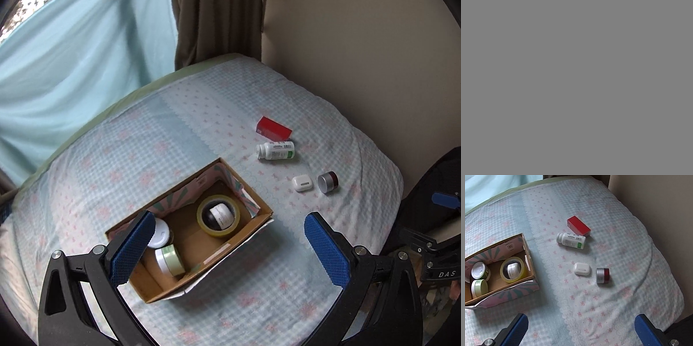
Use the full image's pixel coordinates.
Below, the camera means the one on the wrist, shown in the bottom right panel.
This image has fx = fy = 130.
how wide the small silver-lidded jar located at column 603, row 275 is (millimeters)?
about 45 mm
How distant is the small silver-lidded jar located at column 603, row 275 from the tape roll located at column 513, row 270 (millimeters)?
about 289 mm
